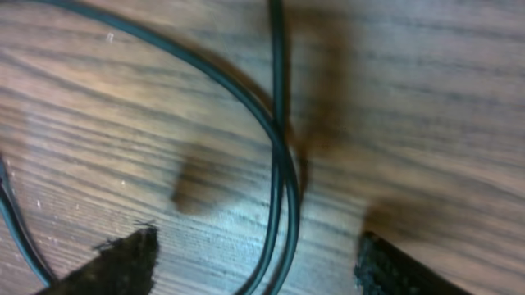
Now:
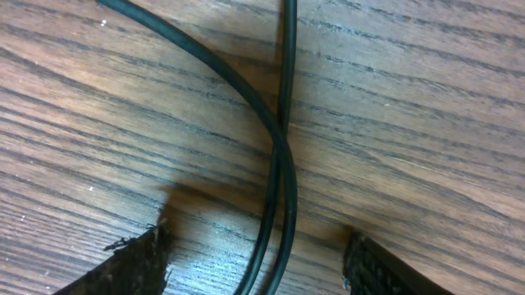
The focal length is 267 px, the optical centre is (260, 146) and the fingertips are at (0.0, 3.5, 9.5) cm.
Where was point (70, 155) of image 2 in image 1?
[103, 155]
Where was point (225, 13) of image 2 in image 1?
[216, 13]
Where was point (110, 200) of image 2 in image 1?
[140, 192]
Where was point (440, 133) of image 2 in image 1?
[457, 120]
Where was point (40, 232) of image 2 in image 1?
[92, 217]
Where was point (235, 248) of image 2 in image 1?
[250, 232]
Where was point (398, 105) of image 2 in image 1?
[406, 92]
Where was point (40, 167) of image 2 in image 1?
[82, 166]
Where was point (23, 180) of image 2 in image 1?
[72, 177]
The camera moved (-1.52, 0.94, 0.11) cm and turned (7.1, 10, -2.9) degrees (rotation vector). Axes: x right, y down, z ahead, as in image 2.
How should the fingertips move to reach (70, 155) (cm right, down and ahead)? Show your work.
In image 1: (103, 155)
Lens distortion: small
Corrected for the turn = (103, 155) rotated by (-7.1, -10, 2.9) degrees = (29, 182)
Disparity in x = 29 - 70 = -41 px
Pixels from centre = 29 - 260 = -231 px
Depth = (focal length × move right - pixels from centre × move ahead) / disparity = (267 × (-1.52) - (-231) × 0.11) / (-41) = (-405.84 - (-25.41)) / (-41) = -380.43 / (-41) = 9.3 cm
Right of the camera = (x - centre x) × depth / focal length = (70 - 260) × 9.3 / 267 = -6.6 cm
Down from the camera = (y - centre y) × depth / focal length = (155 - 146) × 9.3 / 267 = 0.3 cm
Offset = (right, down, depth) - fingertips = (-6.6, 0.3, 9.3) - (0.0, 3.5, 9.5) = (-6.6, -3.2, -0.2) cm
Between the fingers? no
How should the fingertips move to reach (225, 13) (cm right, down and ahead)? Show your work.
In image 1: (216, 13)
Lens distortion: small
Corrected for the turn = (216, 13) rotated by (-7.1, -10, 2.9) degrees = (176, 44)
Disparity in x = 176 - 225 = -49 px
Pixels from centre = 176 - 260 = -84 px
Depth = (focal length × move right - pixels from centre × move ahead) / disparity = (267 × (-1.52) - (-84) × 0.11) / (-49) = (-405.84 - (-9.24)) / (-49) = -396.6 / (-49) = 8.1 cm
Right of the camera = (x - centre x) × depth / focal length = (225 - 260) × 8.1 / 267 = -1.1 cm
Down from the camera = (y - centre y) × depth / focal length = (13 - 146) × 8.1 / 267 = -4.0 cm
Offset = (right, down, depth) - fingertips = (-1.1, -4.0, 8.1) - (0.0, 3.5, 9.5) = (-1.1, -7.5, -1.4) cm
Between the fingers? no
